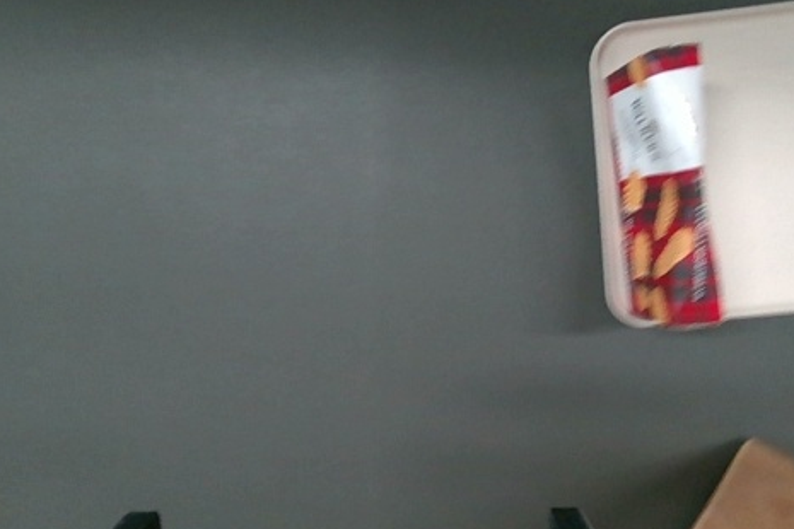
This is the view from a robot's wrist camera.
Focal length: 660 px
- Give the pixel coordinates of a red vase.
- red vase not visible
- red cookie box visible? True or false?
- true
